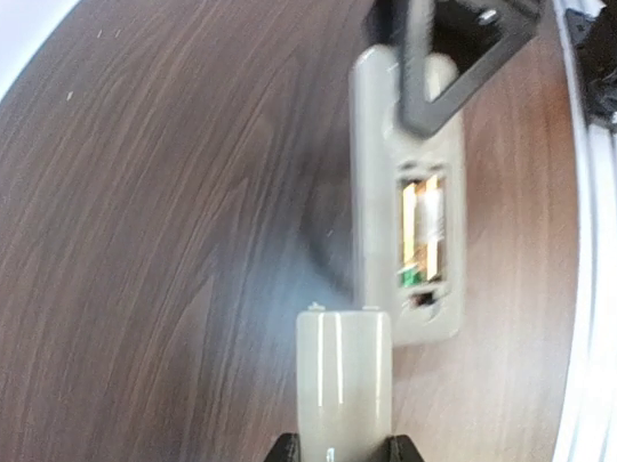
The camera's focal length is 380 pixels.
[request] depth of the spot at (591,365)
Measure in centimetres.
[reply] The spot at (591,365) sits 21.4 centimeters from the camera.
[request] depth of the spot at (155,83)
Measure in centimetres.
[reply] The spot at (155,83) sits 36.0 centimeters from the camera.
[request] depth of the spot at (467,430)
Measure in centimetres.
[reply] The spot at (467,430) sits 21.2 centimeters from the camera.
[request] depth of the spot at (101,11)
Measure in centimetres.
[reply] The spot at (101,11) sits 44.7 centimeters from the camera.
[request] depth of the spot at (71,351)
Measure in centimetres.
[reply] The spot at (71,351) sits 26.2 centimeters from the camera.
